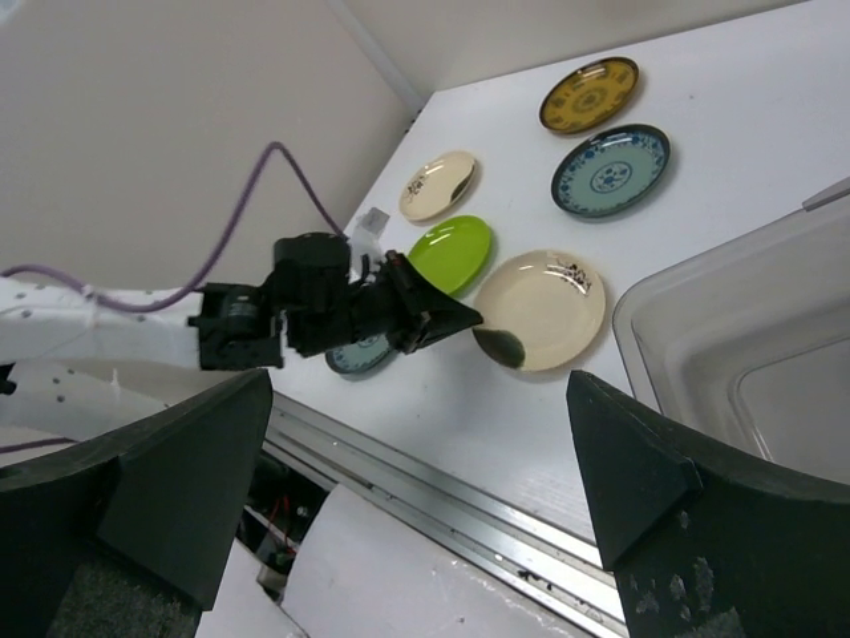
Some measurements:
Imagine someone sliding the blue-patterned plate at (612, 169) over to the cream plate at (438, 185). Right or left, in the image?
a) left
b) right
a) left
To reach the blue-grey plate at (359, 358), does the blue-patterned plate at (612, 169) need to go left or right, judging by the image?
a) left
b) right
a) left
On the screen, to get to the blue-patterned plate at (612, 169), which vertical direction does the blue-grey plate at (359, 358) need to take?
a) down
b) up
b) up
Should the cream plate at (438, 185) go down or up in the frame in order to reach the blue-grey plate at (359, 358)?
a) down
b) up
a) down
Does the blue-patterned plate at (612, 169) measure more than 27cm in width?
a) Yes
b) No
b) No
